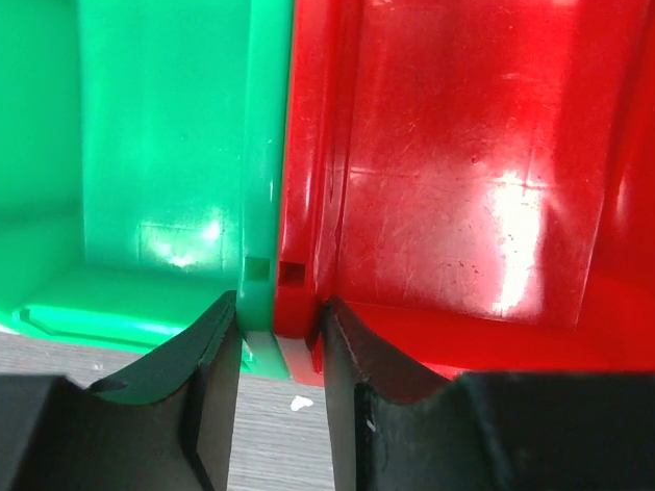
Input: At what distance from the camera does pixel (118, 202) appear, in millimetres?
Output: Pixel (118, 202) sits about 196 millimetres away.
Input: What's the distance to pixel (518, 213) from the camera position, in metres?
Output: Approximately 0.186 metres.
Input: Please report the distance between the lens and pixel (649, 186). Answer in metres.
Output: Approximately 0.167 metres.
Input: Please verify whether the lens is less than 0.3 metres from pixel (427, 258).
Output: yes
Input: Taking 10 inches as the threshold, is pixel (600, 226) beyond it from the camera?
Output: no
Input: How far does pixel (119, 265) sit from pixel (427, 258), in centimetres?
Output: 13.7 centimetres or so.
